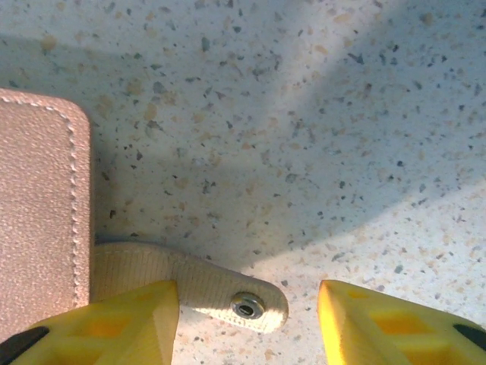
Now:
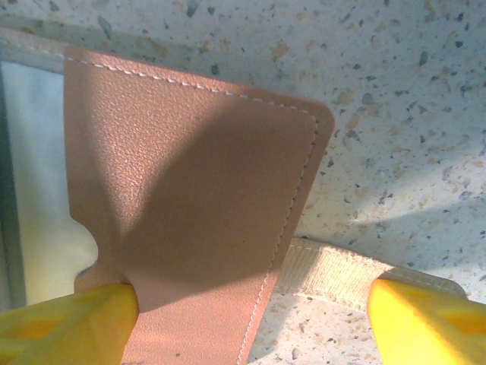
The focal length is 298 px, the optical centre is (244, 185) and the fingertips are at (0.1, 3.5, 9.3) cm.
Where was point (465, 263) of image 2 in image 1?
[312, 245]
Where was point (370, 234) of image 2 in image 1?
[203, 225]
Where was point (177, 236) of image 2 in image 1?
out of view
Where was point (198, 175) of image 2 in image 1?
out of view
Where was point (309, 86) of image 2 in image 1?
[92, 78]
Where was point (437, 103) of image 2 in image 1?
[234, 88]
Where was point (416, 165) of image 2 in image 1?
[231, 151]
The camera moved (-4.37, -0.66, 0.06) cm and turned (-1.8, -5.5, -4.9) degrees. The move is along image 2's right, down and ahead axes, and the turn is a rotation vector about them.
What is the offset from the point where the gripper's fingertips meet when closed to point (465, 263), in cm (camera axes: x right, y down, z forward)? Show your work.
Same point in image 1: (312, 245)
Lens distortion: small
With the camera's turn undone = (312, 245) rotated by (1.8, 5.5, 4.9) degrees = (337, 244)
Parallax in x = 337 - 465 = -128 px
Pixels from centre = 337 - 244 = 93 px
Depth = (focal length · move right - pixels from centre · move ahead) / parallax = (298 · (-4.37) - 93 · 0.06) / (-128) = (-1302.26 - 5.58) / (-128) = -1307.84 / (-128) = 10.2 cm
Right of the camera = (x - centre x) · depth / focal length = (465 - 244) · 10.2 / 298 = 7.6 cm
Down from the camera = (y - centre y) · depth / focal length = (263 - 185) · 10.2 / 298 = 2.7 cm
From the fingertips = (right, down, depth) - fingertips = (7.6, 2.7, 10.2) - (0.1, 3.5, 9.3) = (7.5, -0.8, 0.9) cm
Between the fingers? no
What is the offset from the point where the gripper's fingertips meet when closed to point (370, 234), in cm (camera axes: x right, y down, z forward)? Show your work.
Same point in image 1: (203, 225)
Lens distortion: small
With the camera's turn undone = (203, 225) rotated by (1.8, 5.5, 4.9) degrees = (229, 213)
Parallax in x = 229 - 370 = -141 px
Pixels from centre = 229 - 244 = -15 px
Depth = (focal length · move right - pixels from centre · move ahead) / parallax = (298 · (-4.37) - (-15) · 0.06) / (-141) = (-1302.26 - (-0.9)) / (-141) = -1301.36 / (-141) = 9.2 cm
Right of the camera = (x - centre x) · depth / focal length = (370 - 244) · 9.2 / 298 = 3.9 cm
Down from the camera = (y - centre y) · depth / focal length = (234 - 185) · 9.2 / 298 = 1.5 cm
From the fingertips = (right, down, depth) - fingertips = (3.9, 1.5, 9.2) - (0.1, 3.5, 9.3) = (3.8, -2.0, -0.1) cm
Between the fingers? maybe
